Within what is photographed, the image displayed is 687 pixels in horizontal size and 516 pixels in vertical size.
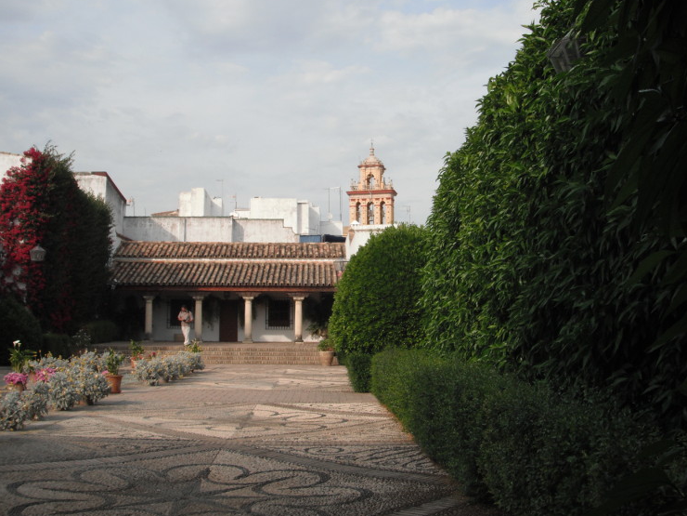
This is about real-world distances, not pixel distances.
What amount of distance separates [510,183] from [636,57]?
4785 mm

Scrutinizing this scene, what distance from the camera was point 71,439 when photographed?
7.97 meters

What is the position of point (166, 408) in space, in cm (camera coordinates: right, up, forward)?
(-285, -242, 1113)

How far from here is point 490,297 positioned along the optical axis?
6.41 meters

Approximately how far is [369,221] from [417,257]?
91.2 feet

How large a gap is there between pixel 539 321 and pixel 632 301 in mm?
1208

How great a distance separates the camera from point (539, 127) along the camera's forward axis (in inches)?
213

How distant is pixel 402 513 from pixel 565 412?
183cm

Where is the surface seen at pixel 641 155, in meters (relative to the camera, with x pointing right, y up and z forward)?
(0.53, 0.18, 1.24)

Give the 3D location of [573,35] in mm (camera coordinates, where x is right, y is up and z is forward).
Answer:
(1479, 1428, 4433)

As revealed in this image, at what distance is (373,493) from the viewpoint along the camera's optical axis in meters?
5.52

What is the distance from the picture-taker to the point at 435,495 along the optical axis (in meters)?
5.49

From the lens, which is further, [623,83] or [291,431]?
[291,431]

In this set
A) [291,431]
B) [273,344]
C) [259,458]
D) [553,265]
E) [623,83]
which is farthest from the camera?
[273,344]

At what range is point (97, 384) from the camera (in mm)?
11487

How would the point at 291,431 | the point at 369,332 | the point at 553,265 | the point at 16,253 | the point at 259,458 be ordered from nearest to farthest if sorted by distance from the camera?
the point at 553,265 < the point at 259,458 < the point at 291,431 < the point at 369,332 < the point at 16,253

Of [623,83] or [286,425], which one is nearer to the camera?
[623,83]

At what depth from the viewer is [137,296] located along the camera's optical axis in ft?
96.0

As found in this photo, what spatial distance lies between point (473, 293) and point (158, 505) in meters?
3.66

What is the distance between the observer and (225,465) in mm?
6540

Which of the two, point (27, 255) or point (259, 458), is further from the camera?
point (27, 255)

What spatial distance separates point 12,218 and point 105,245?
588 cm

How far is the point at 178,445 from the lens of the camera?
7.60 m
